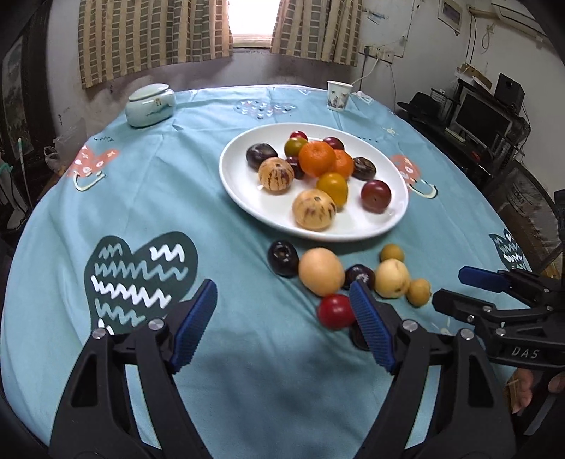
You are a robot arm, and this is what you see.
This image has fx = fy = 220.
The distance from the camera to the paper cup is 51 cm.
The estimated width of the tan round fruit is 4 cm.
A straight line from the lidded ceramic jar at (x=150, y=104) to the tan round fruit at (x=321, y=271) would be 50 cm long.
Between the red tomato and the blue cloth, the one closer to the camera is the red tomato.
